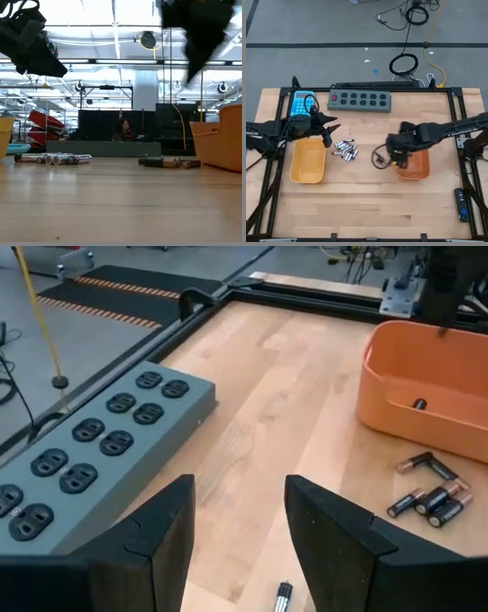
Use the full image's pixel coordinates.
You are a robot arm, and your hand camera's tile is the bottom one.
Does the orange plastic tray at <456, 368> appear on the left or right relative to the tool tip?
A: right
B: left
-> A
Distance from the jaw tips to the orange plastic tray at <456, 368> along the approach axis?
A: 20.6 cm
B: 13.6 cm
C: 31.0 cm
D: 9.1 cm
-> C
